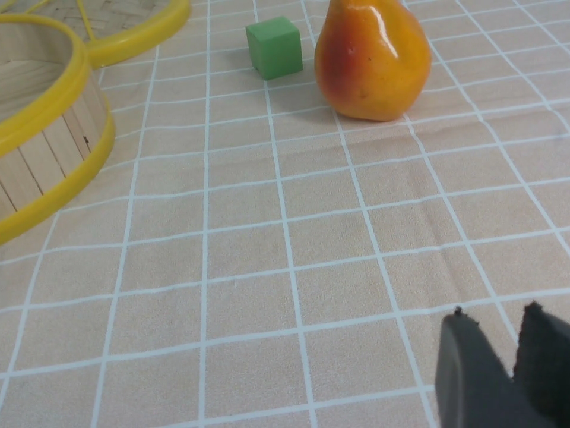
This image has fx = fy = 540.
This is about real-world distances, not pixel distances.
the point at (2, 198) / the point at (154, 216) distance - 9 centimetres
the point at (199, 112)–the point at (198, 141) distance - 4 centimetres
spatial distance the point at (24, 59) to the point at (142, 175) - 18 centimetres
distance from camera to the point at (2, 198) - 32 centimetres
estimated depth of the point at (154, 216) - 34 centimetres
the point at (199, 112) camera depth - 42 centimetres
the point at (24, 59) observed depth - 45 centimetres
